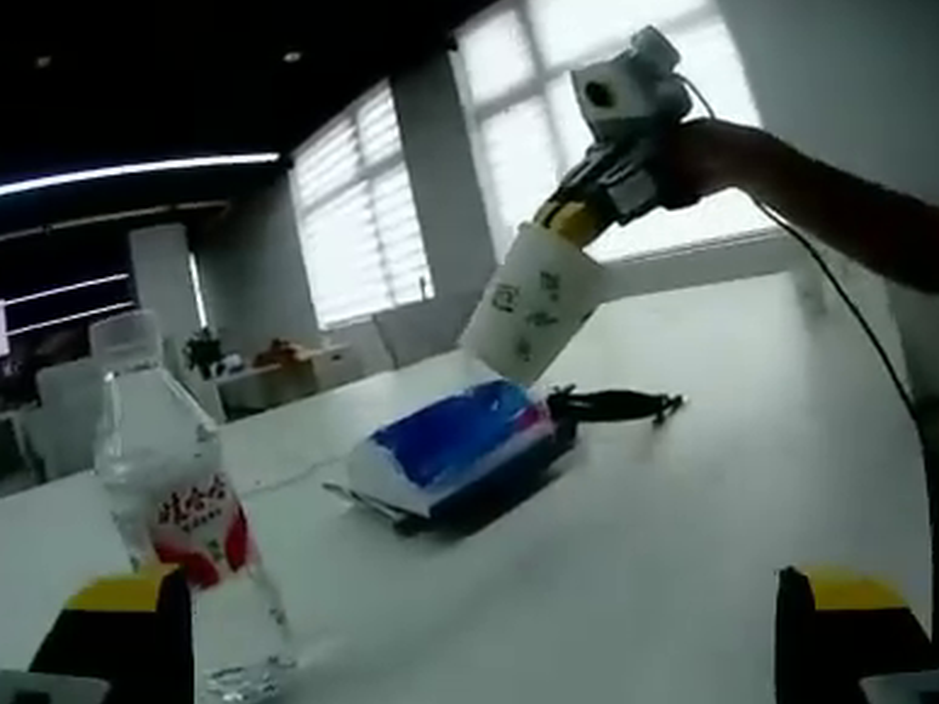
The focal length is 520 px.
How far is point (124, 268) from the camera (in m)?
5.091
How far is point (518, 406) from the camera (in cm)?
40.0
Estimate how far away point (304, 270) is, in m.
4.833
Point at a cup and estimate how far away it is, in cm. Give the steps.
Location: (539, 302)
Edge pixels: (500, 374), (570, 244)
Apparent span = sqrt((570 - 500)^2 + (374 - 244)^2) = 148 px
Real span ≈ 8.5 cm
Distance from the camera = focal length * real span / apparent span = 520 * 8.5 / 148 = 29.9 cm
